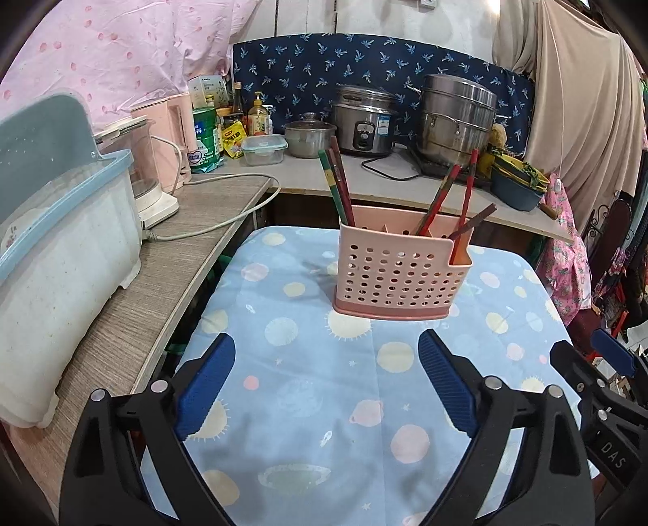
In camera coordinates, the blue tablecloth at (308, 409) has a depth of 9.8 in.
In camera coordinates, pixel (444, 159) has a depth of 28.4 in.
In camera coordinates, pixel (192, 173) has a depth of 24.3 in.
